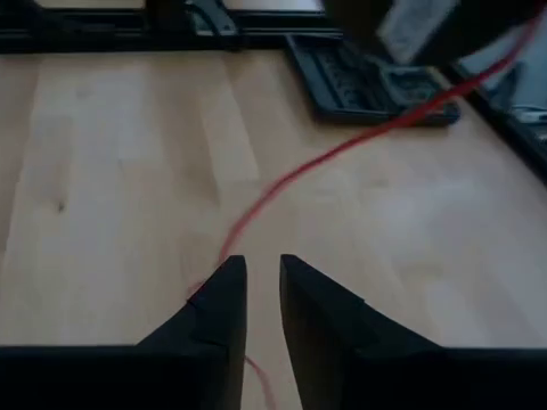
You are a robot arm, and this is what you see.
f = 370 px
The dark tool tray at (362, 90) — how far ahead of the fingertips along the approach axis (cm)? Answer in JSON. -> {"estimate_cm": 36.0}
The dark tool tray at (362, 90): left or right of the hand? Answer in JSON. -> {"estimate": "right"}
